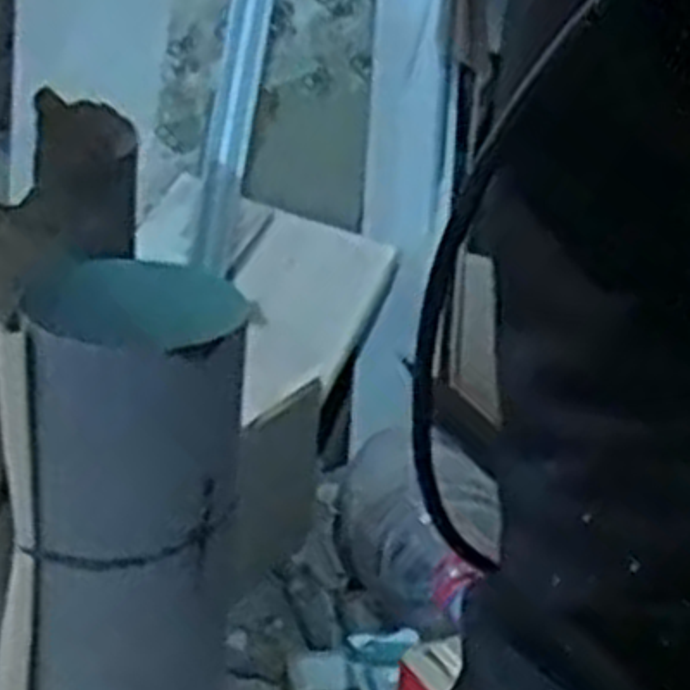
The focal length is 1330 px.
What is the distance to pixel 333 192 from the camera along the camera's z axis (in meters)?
2.321

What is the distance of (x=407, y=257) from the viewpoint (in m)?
2.246

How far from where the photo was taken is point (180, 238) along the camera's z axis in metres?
2.364

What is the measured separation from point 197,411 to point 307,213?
86.8 cm

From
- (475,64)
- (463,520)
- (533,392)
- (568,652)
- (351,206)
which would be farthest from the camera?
(351,206)

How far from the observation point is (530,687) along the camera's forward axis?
1.149ft

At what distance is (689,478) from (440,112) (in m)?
1.946

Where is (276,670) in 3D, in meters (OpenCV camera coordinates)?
(-0.103, 0.494, 2.002)

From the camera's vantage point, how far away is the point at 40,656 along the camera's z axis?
62.16 inches

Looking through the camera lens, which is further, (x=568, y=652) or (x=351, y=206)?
(x=351, y=206)

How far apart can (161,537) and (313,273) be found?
0.860 metres

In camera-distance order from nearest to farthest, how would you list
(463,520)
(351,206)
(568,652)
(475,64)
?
(568,652)
(463,520)
(475,64)
(351,206)

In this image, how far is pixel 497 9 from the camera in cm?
206.1

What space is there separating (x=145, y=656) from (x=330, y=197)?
0.943 m

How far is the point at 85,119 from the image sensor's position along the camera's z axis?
177.6 centimetres

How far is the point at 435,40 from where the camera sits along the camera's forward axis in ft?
7.375

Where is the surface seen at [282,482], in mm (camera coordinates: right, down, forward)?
(-101, 220, 2128)

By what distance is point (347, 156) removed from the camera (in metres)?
2.325

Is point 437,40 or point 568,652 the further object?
point 437,40

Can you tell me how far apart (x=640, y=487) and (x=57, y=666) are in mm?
1360

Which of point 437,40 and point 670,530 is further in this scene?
point 437,40

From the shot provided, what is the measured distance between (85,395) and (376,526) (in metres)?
0.614

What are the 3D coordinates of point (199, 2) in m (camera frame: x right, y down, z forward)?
(-0.248, -0.583, 2.310)
